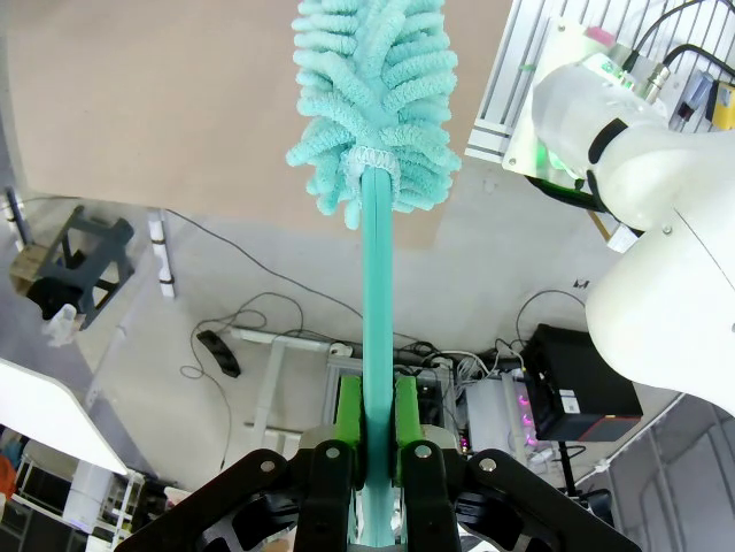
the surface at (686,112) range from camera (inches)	19
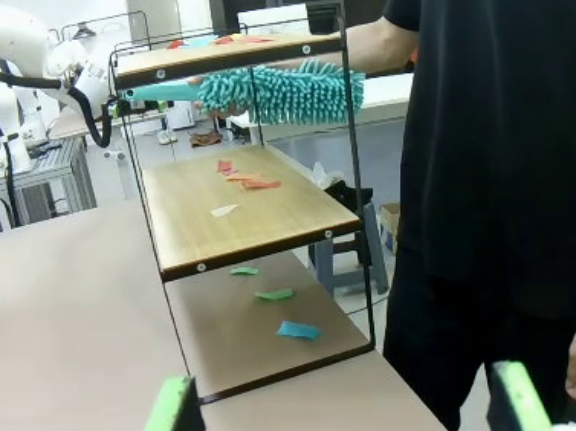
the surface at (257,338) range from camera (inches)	26
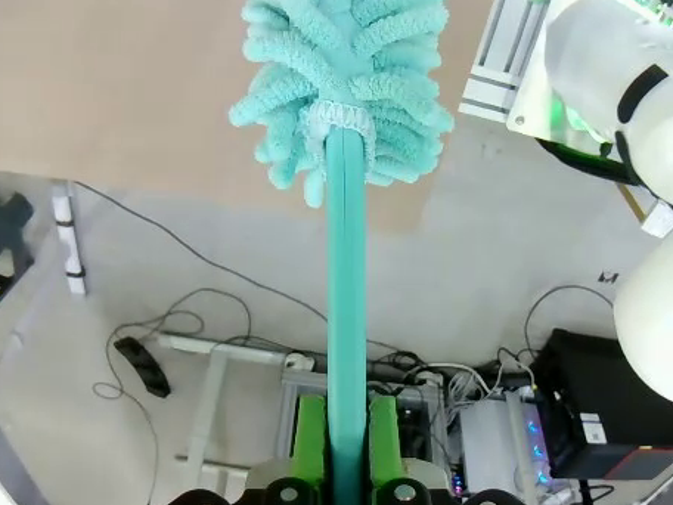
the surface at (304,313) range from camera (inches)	72
